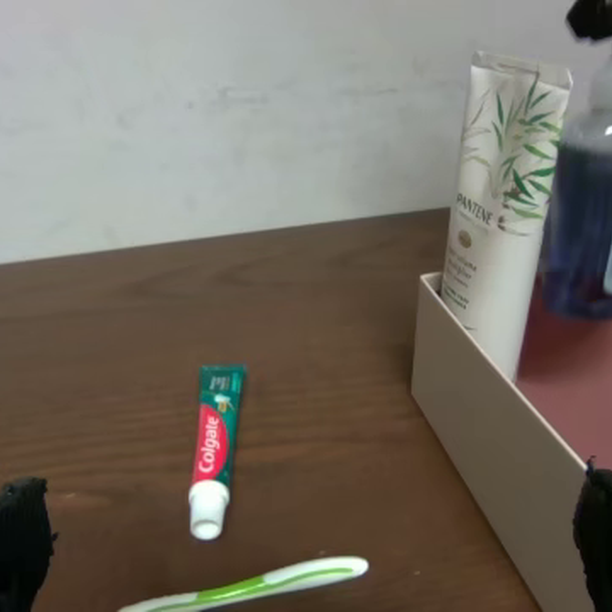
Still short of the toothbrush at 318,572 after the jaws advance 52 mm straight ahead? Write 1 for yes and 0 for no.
1
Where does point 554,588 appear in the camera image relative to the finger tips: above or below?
below
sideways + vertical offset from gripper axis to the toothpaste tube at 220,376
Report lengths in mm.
left by 58 mm; down by 142 mm
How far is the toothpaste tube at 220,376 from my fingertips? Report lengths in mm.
approx. 299 mm
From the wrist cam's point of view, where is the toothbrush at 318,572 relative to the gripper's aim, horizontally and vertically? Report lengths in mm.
right by 8 mm; down by 156 mm
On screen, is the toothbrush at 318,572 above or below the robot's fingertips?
below
